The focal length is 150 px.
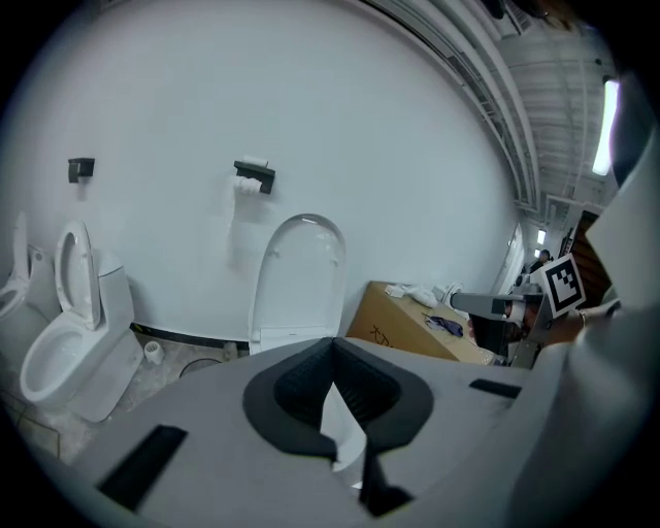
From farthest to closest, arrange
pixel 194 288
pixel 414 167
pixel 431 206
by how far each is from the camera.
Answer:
pixel 431 206, pixel 414 167, pixel 194 288

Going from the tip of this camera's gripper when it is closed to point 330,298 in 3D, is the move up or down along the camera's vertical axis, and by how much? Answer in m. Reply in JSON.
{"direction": "down", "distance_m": 0.100}

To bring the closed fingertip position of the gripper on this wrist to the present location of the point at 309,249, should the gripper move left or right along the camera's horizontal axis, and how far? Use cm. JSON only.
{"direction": "left", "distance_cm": 8.9}

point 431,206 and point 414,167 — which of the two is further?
point 431,206

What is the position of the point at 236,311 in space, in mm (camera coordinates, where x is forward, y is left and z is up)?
(815, 548, -276)

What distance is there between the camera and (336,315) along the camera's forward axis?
676 millimetres

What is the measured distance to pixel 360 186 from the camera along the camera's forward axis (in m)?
0.782

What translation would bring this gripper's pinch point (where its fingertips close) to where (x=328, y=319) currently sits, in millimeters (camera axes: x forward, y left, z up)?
(599, 17, -202)

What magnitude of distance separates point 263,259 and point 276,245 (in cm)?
7.0

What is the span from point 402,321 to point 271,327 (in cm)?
63.2

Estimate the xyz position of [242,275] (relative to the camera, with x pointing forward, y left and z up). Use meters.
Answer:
(0.751, 0.456, -0.057)

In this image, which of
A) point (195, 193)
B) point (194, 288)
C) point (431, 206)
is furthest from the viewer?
point (431, 206)

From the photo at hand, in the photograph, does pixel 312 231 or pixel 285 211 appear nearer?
pixel 312 231

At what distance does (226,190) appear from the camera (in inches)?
22.79

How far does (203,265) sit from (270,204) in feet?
1.507

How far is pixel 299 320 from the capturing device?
2.156ft

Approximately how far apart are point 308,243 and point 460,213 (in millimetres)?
1469

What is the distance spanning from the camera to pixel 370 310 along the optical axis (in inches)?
38.69

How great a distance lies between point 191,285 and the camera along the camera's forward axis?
0.667 meters

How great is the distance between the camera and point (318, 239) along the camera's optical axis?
0.619 m

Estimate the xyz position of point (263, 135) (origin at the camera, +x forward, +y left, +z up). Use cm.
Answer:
(53.9, 29.4, 57.1)

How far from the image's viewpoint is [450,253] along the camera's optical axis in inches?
51.47

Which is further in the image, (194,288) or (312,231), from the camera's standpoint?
(194,288)

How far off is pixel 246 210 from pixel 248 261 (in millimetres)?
250

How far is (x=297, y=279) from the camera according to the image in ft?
2.031

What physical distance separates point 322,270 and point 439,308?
0.936 metres

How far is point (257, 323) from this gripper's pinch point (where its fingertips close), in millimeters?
560
